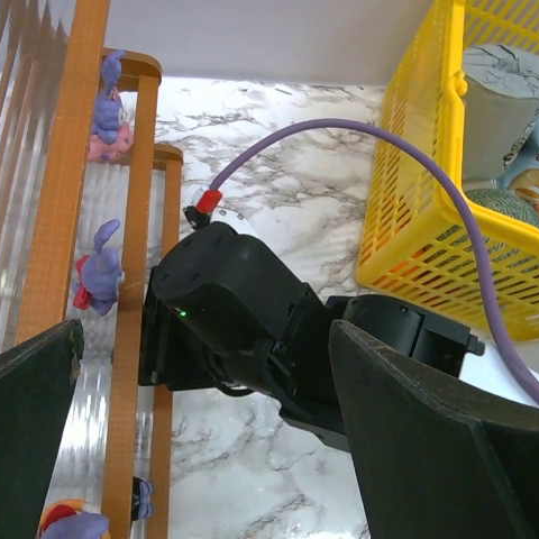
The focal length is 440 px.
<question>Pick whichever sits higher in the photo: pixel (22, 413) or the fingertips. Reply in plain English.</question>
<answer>In the photo, the fingertips appear higher than pixel (22, 413).</answer>
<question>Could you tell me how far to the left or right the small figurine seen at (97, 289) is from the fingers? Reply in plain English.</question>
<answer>To line the gripper up with the small figurine seen at (97, 289), it needs to move 83 mm to the left.</answer>
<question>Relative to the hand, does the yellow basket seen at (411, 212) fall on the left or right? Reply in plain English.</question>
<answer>The yellow basket lies to the gripper's right.</answer>
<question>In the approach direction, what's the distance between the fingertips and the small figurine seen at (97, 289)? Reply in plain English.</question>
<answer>To be level with the small figurine seen at (97, 289), the gripper must still advance 112 mm.</answer>
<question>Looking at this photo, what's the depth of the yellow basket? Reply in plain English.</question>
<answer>Along the camera's viewing axis, the yellow basket is 457 mm out.</answer>
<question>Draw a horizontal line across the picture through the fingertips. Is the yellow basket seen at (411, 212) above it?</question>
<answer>Yes.</answer>
